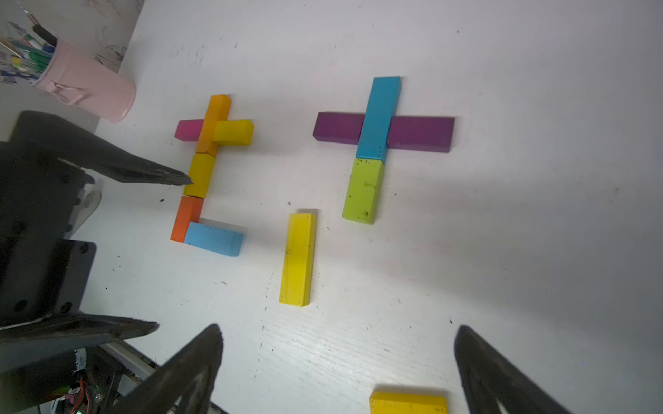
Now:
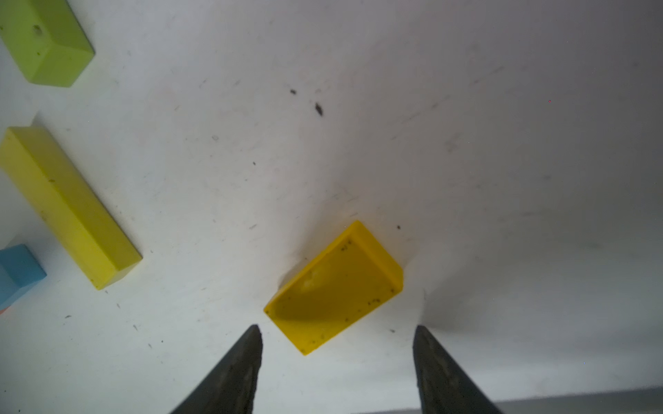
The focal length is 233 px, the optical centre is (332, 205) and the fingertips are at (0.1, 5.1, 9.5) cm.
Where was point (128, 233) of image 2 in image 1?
[312, 288]
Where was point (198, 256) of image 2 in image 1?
[342, 333]
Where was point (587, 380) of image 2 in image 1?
out of view
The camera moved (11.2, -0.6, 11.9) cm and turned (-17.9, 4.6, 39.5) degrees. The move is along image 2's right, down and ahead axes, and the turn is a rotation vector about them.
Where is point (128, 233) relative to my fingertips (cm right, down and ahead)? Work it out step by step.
Match in image 1: (312, 288)
Lens distortion: small
Without the rotation = (312, 288) rotated by (17.9, -4.6, -39.5) degrees = (327, 217)
Parallax in x = 327 − 128 = 199 px
Pixels from centre = 327 − 332 = -5 px
Depth = (focal length × move right − pixels from centre × move ahead) / parallax = (233 × 11.2 − (-5) × 11.9) / 199 = (2609.6 − (-59.5)) / 199 = 2669.1 / 199 = 13.4 cm
Right of the camera = (x − centre x) × depth / focal length = (128 − 332) × 13.4 / 233 = -11.7 cm
Down from the camera = (y − centre y) × depth / focal length = (233 − 205) × 13.4 / 233 = 1.6 cm
From the fingertips = (right, down, depth) − fingertips = (-11.7, 1.6, 13.4) − (0.1, 5.1, 9.5) = (-11.8, -3.5, 3.9) cm
Between the fingers? no
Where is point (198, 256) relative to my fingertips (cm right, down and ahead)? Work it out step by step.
Match in image 1: (342, 333)
Lens distortion: small
Without the rotation = (342, 333) rotated by (17.9, -4.6, -39.5) degrees = (372, 229)
Parallax in x = 372 − 198 = 174 px
Pixels from centre = 372 − 332 = 40 px
Depth = (focal length × move right − pixels from centre × move ahead) / parallax = (233 × 11.2 − 40 × 11.9) / 174 = (2609.6 − 476) / 174 = 2133.6 / 174 = 12.3 cm
Right of the camera ≈ -7.2 cm
Down from the camera ≈ 2.5 cm
From the fingertips = (right, down, depth) − fingertips = (-7.2, 2.5, 12.3) − (0.1, 5.1, 9.5) = (-7.3, -2.6, 2.8) cm
Between the fingers? no
